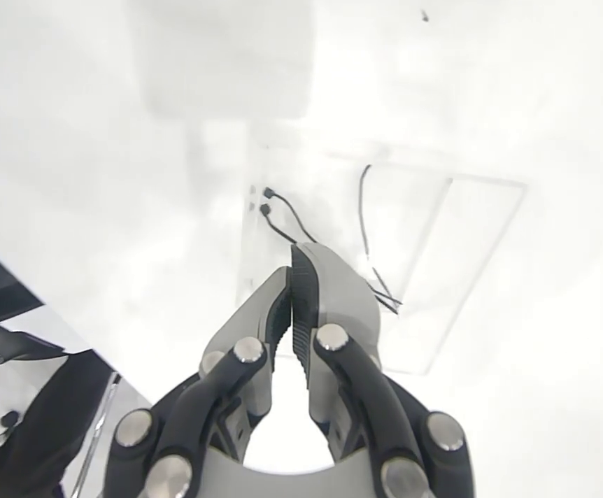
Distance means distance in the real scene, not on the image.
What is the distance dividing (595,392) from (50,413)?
2.974 ft

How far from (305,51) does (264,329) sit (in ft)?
0.344

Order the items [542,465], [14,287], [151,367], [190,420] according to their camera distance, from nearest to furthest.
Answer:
[190,420] < [151,367] < [542,465] < [14,287]

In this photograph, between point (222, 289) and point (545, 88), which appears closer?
point (545, 88)

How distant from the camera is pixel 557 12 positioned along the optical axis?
0.119 meters

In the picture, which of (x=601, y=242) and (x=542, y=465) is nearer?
(x=601, y=242)

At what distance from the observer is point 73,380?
71.0 cm

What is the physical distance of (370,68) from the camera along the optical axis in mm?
125

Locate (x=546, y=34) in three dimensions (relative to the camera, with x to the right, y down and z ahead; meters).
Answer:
(0.090, -0.078, 0.121)

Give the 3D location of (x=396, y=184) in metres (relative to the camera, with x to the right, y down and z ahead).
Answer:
(0.043, -0.029, 0.147)

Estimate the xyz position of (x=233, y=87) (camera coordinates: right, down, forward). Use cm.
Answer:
(-2.8, -6.5, 12.8)

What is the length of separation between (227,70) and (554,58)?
0.410ft

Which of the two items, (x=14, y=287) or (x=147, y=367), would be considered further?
(x=14, y=287)

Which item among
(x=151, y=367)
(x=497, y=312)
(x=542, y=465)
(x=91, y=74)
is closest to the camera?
(x=91, y=74)

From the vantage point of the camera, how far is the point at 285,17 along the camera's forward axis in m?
0.118

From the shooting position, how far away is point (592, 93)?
0.428ft

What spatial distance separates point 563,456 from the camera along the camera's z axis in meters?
0.247

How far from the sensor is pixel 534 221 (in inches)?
6.12

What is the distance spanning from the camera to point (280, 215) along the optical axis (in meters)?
0.154

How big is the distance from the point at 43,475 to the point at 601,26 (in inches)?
37.72

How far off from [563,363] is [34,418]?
901 mm

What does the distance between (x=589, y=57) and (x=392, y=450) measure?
6.21 inches

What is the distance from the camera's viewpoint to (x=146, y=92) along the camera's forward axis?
0.128 metres
